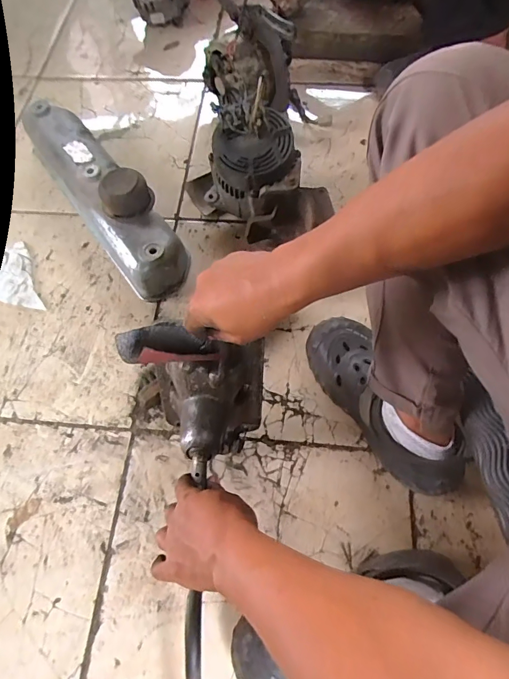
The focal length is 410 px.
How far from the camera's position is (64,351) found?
0.672 metres

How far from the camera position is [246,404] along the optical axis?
0.532m

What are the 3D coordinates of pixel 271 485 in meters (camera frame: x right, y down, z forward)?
(0.023, 0.204, 0.579)

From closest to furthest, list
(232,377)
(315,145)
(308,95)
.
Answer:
1. (232,377)
2. (315,145)
3. (308,95)

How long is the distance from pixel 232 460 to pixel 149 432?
130 mm

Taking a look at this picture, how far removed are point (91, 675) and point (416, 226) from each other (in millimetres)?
606

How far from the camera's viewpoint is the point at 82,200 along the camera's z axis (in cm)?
70.6

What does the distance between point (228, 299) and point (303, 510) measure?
0.350 m

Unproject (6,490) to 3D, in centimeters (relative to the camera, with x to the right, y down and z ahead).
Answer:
(-35.0, 21.3, 58.6)

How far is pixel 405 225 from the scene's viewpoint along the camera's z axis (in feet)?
0.885

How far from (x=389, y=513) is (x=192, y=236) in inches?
22.01

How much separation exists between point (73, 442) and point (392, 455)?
454 mm

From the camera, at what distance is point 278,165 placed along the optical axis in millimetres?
614

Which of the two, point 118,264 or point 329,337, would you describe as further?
point 118,264

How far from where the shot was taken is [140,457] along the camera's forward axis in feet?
1.968

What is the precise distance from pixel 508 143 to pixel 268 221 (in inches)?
18.83

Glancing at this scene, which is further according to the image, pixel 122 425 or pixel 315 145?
pixel 315 145

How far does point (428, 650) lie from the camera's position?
18.4 centimetres

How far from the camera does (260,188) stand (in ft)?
2.084

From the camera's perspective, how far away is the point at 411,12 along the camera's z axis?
87.1cm

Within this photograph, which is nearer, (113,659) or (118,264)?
(113,659)

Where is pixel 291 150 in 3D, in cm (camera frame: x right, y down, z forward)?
(5.7, -28.9, 63.3)

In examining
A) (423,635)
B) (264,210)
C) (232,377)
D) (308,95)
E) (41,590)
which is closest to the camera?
(423,635)
